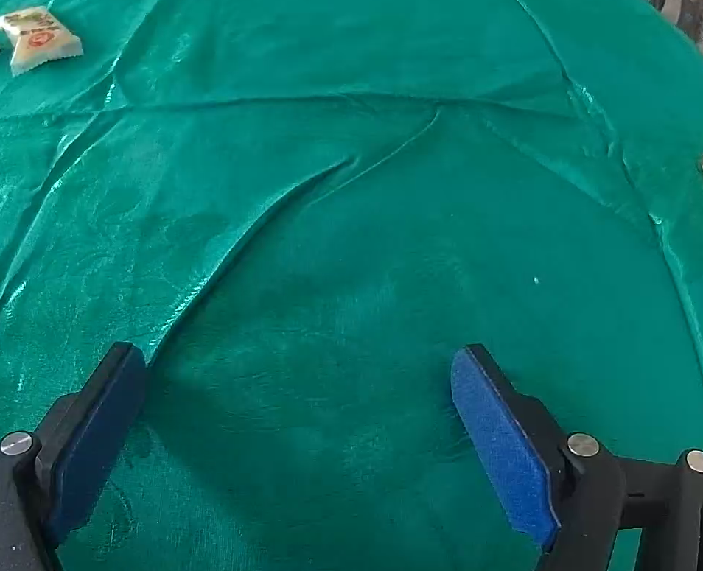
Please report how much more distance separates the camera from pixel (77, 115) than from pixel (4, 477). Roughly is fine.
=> 11 cm
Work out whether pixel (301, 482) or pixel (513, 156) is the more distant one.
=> pixel (513, 156)
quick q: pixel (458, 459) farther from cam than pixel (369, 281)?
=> no
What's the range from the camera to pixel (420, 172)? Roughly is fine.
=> 16 cm
